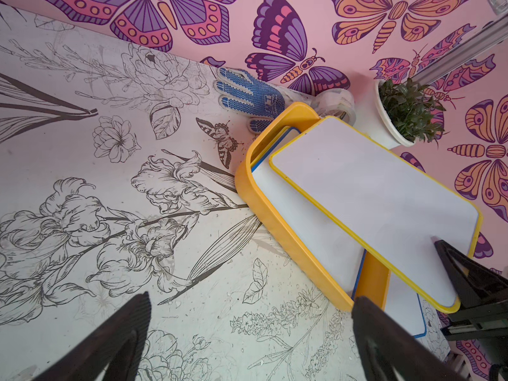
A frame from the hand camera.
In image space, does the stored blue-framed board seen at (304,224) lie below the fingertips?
no
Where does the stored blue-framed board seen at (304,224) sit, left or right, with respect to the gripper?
right
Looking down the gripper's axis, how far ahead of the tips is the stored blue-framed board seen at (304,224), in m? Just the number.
0.26
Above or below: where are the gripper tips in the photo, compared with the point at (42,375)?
above
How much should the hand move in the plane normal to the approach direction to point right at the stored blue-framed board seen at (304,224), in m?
0.10 right, 0.15 down
